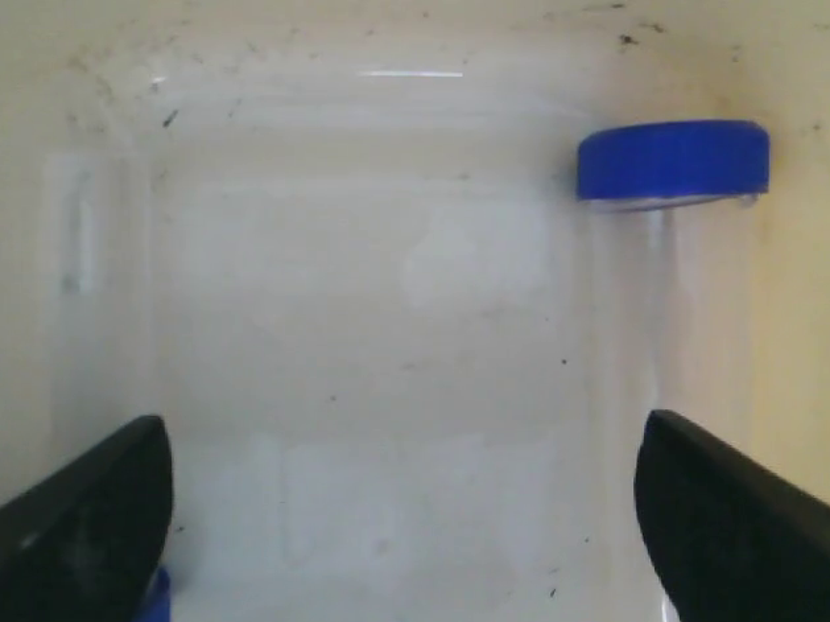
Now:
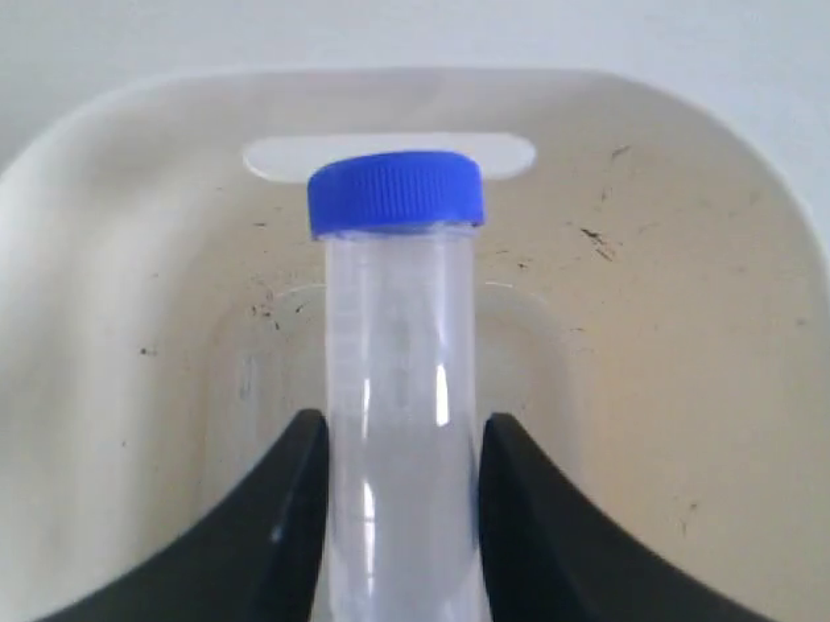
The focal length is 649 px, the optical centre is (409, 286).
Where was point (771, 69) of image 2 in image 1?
out of view
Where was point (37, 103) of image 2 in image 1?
out of view
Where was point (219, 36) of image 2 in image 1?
out of view
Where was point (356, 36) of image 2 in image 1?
out of view
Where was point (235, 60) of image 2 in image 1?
out of view
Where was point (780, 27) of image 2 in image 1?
out of view
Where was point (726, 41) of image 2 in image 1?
out of view
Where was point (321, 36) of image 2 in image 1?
out of view
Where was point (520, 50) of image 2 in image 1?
out of view
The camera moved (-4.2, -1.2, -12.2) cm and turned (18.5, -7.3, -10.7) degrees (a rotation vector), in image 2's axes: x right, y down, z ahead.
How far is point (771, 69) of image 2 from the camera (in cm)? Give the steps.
Same point in image 1: out of view, so can't triangulate
Depth by eye: about 28.6 cm
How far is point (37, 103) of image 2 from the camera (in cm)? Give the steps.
Same point in image 1: out of view, so can't triangulate
Depth by eye: about 27.8 cm
